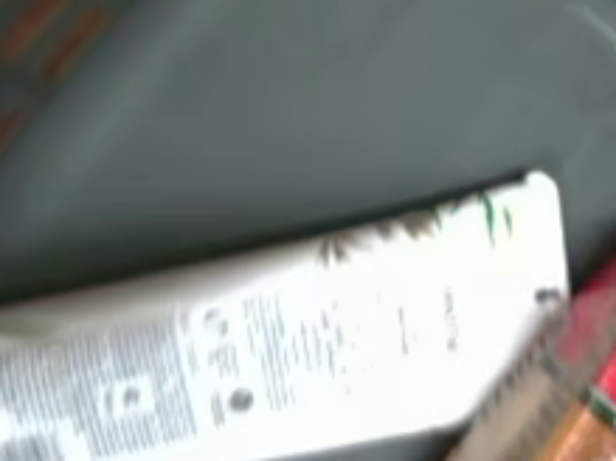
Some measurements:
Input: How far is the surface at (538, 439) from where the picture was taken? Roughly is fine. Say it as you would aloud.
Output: twenty-three centimetres
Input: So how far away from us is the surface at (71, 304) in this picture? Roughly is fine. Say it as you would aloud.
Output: twenty-six centimetres
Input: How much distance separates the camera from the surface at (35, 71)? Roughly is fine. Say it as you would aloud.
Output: twenty-seven centimetres
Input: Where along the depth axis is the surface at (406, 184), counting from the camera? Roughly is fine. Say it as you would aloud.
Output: twenty-nine centimetres
